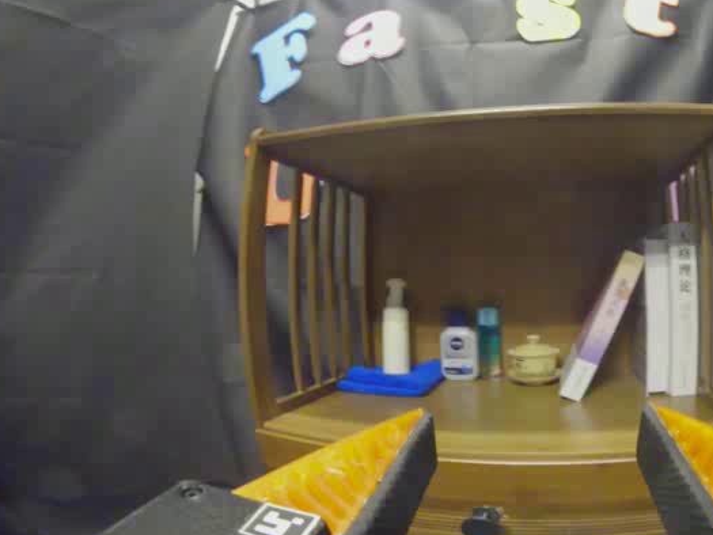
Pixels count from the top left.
From where this photo was taken, how far away is the surface at (250, 307) (centimeters)? Round it. Answer in a sentence.
The camera sees the surface at (250, 307) at a depth of 52 cm.

Find which of the drawer at (527, 522) and the countertop at (486, 416) lies farther from the camera. Answer in a sentence.
Comparing how far the drawer at (527, 522) and the countertop at (486, 416) are from the camera, the farther is the countertop.

which one closer to camera, the surface at (211, 298) or the surface at (332, 524)? Answer in a sentence.
Comparing the surface at (211, 298) with the surface at (332, 524), the nearer to the camera is the surface at (332, 524).

Which is nearer in depth, the surface at (573, 61) or the surface at (685, 494)? Answer in a sentence.
When the surface at (573, 61) and the surface at (685, 494) are compared by distance to the camera, the closer is the surface at (685, 494).

Which is more close to camera, the surface at (613, 94) or the surface at (569, 473)? Answer in a sentence.
Of the surface at (613, 94) and the surface at (569, 473), the one in front from the camera's view is the surface at (569, 473).

